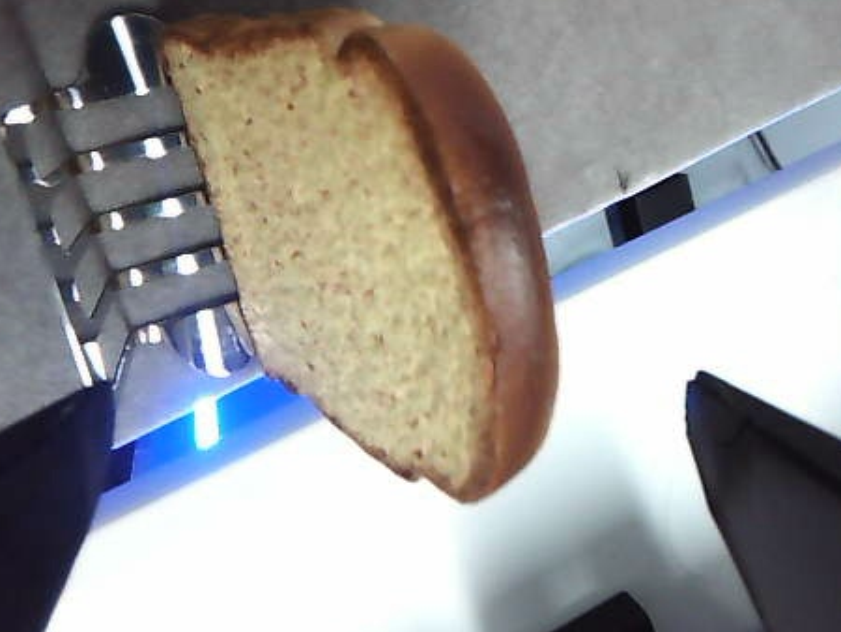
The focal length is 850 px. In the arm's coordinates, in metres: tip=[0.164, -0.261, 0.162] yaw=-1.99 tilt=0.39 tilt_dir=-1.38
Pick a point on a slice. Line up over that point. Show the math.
Slice: at (354, 240)
Where the gripper would land: (288, 289)
Offset right in the image ≈ 0.006 m
Offset up in the image ≈ 0.018 m
Image right, in the arm's axes = (cos(yaw), sin(yaw)) = (cos(-1.99), sin(-1.99)) = (-0.407, -0.913)
Image up, in the arm's axes = (-sin(yaw), cos(yaw)) = (0.913, -0.407)
Move = offset right * image right + offset up * image up = 0.006 * (-0.407, -0.913) + 0.018 * (0.913, -0.407) = (0.014, -0.013) m
New position = tip + move = (0.164, -0.261) + (0.014, -0.013) = (0.178, -0.274) m
Length of the move = sqrt(0.014^2 + (-0.013)^2) = 0.019 m
Lined up already (within 0.02 m)? 0.019 < 0.02, so yes
